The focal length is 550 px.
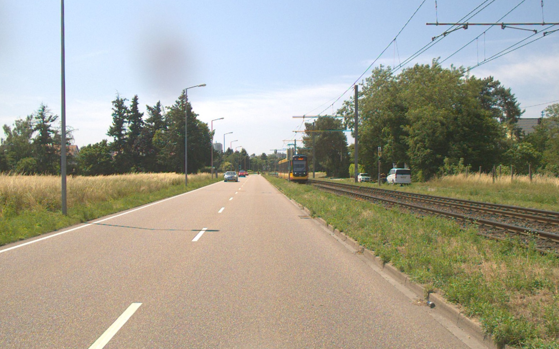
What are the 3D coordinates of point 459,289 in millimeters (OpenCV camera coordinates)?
(2010, 1226, 6171)

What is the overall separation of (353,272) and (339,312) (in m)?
2.54

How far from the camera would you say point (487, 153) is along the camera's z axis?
59.1m

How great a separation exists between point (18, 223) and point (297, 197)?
1712 cm

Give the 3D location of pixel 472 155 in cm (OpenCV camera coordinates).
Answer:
(1997, -188, 5693)

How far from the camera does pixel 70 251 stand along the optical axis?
34.4ft

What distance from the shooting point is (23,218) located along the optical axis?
1481 cm

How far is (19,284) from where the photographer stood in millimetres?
7295

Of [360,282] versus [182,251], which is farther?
[182,251]

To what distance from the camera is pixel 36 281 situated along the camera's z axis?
25.1 ft

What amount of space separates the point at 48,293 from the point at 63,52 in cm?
1225

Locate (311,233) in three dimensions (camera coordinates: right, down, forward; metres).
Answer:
(0.84, 1.46, 14.10)

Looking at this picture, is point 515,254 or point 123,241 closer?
point 515,254

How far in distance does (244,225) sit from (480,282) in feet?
33.7

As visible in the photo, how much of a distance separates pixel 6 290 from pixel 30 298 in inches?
30.0

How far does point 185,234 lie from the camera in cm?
1355

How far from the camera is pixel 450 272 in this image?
719cm

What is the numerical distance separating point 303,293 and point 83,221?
38.1ft

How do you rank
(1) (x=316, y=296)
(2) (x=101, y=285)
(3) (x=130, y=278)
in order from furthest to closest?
(3) (x=130, y=278) > (2) (x=101, y=285) > (1) (x=316, y=296)

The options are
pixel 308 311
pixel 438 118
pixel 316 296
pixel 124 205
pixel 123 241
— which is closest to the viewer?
pixel 308 311

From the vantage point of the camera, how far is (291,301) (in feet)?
21.7

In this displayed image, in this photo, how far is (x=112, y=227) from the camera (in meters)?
15.1

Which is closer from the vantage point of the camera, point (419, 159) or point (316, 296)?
point (316, 296)
